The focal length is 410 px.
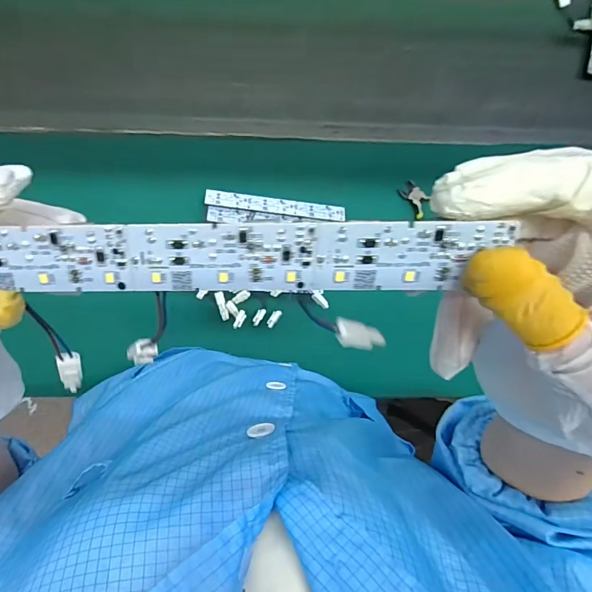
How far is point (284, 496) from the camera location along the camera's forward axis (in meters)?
0.199

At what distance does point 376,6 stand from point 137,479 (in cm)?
74.2

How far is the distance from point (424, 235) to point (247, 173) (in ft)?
1.546

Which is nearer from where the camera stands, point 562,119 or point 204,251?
point 204,251

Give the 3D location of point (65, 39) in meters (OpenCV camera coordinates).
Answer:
(-0.317, -0.340, 0.549)

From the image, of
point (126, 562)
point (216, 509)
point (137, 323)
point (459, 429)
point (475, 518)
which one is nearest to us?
point (126, 562)

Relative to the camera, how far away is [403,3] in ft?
2.313

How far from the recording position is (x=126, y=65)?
1.863ft

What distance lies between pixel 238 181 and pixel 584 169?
1.583 feet

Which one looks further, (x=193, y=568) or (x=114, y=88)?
(x=114, y=88)

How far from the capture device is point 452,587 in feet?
0.715

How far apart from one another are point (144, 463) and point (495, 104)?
68.9 cm

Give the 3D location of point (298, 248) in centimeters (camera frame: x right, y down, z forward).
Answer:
(-0.2, -1.5, 14.5)

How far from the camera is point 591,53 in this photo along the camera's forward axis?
0.706m

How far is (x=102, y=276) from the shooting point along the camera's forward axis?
138mm

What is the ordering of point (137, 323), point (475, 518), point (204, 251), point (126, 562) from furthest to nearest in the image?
point (137, 323) > point (475, 518) > point (126, 562) > point (204, 251)

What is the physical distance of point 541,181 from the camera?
0.478 ft

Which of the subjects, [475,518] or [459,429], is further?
[459,429]

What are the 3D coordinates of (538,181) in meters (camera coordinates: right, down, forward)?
(0.070, -0.032, 0.146)

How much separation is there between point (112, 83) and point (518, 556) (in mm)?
664

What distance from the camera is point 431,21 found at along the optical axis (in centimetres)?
70.3

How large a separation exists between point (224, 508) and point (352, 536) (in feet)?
0.205

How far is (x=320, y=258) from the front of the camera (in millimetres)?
148
